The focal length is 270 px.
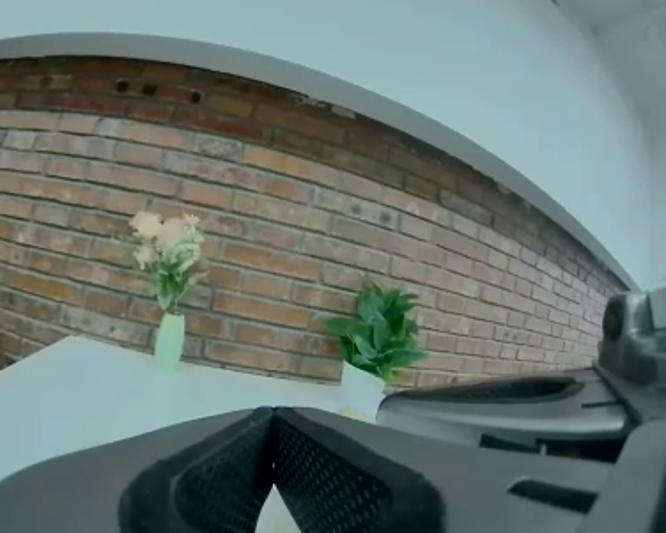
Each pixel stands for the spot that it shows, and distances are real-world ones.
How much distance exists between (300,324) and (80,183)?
2.030ft

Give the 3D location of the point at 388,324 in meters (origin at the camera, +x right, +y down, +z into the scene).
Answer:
(0.115, 0.117, 0.546)

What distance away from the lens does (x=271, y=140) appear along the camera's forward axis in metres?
0.583

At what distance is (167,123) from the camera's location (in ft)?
1.618

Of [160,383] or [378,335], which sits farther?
[378,335]

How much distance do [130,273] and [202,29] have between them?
0.541m

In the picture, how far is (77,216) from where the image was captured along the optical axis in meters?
0.424

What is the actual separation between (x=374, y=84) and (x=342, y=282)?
0.450 m

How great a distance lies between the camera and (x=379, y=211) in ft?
2.250

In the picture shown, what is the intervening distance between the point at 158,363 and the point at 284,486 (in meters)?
0.485

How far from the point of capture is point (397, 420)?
0.124 m

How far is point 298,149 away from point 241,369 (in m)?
0.536

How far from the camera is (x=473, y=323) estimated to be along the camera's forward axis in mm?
820

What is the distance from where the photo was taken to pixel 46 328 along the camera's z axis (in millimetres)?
394

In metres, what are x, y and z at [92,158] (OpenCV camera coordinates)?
(-0.528, -0.259, 0.432)

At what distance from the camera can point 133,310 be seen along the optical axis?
0.479 metres

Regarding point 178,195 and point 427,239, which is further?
point 427,239

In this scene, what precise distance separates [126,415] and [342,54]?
775mm

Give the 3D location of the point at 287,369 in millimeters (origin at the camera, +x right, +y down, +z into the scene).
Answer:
(-102, 247, 611)

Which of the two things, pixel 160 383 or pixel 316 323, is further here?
pixel 316 323

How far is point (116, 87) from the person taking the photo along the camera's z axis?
438 mm
